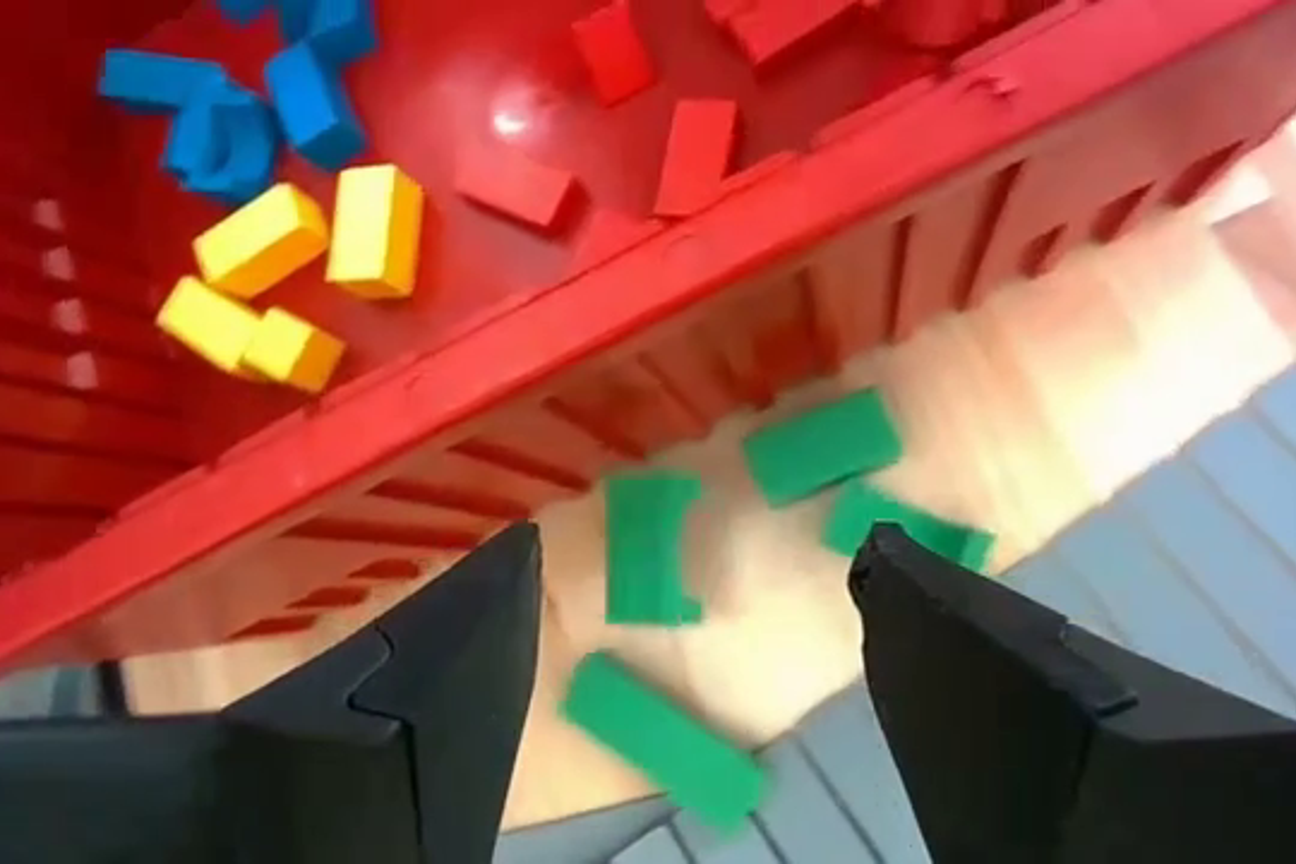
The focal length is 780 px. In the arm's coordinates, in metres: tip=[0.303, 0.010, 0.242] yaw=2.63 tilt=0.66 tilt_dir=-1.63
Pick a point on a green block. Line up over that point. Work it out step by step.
Green block: at (694, 764)
Going straight down, the gripper lands at: (847, 588)
Gap right in the image ≈ -0.064 m
Gap up in the image ≈ -0.072 m
Image right, in the arm's axes = (cos(yaw), sin(yaw)) = (cos(2.63), sin(2.63)) = (-0.872, 0.490)
Image up, in the arm's axes = (-sin(yaw), cos(yaw)) = (-0.490, -0.872)
Move = gap right × image right + gap up × image up = -0.064 × (-0.872, 0.490) + (-0.072) × (-0.490, -0.872) = (0.091, 0.031) m
New position = tip + move = (0.303, 0.010) + (0.091, 0.031) = (0.394, 0.041) m
Distance to move = √(0.091² + 0.031²) = 0.096 m
Lined up before moving (within 0.02 m)? 0.096 ≥ 0.02, so no
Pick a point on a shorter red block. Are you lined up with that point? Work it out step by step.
Shorter red block: at (704, 123)
Going straight down, the gripper lands at: (847, 588)
Gap right in the image ≈ -0.052 m
Gap up in the image ≈ 0.216 m
Image right, in the arm's axes = (cos(yaw), sin(yaw)) = (cos(2.63), sin(2.63)) = (-0.872, 0.490)
Image up, in the arm's axes = (-sin(yaw), cos(yaw)) = (-0.490, -0.872)
Move = gap right × image right + gap up × image up = -0.052 × (-0.872, 0.490) + 0.216 × (-0.490, -0.872) = (-0.060, -0.214) m
New position = tip + move = (0.303, 0.010) + (-0.060, -0.214) = (0.243, -0.204) m
Distance to move = √((-0.060)² + (-0.214)²) = 0.222 m
Lined up (within 0.02 m)? 0.222 ≥ 0.02, so no
